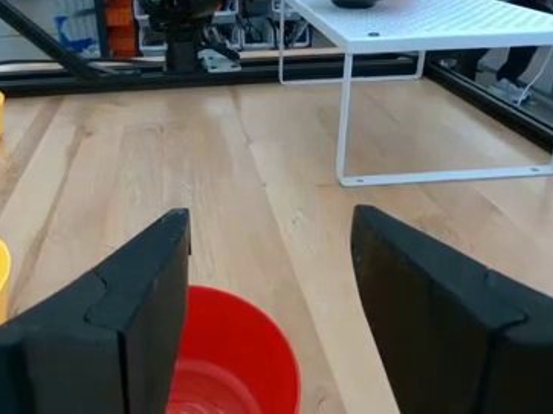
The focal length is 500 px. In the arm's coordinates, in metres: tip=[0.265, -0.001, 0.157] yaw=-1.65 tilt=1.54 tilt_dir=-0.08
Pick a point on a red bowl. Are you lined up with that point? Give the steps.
Red bowl: pixel (236, 378)
Where the gripper would land if it went straight down: below the image
Offset right in the image ~ -0.009 m
Offset up in the image ~ 0.102 m
Image right, in the arm's axes = (cos(yaw), sin(yaw)) = (cos(-1.65), sin(-1.65)) = (-0.079, -0.997)
Image up, in the arm's axes = (-sin(yaw), cos(yaw)) = (0.997, -0.079)
Move = offset right * image right + offset up * image up = -0.009 * (-0.079, -0.997) + 0.102 * (0.997, -0.079) = (0.102, 0.001) m
Target = tip + move = (0.265, -0.001) + (0.102, 0.001) = (0.367, 0.000) m
Length of the move = sqrt(0.102**2 + 0.001**2) = 0.102 m
Lined up (within 0.02 m)? 0.102 >= 0.02, so no
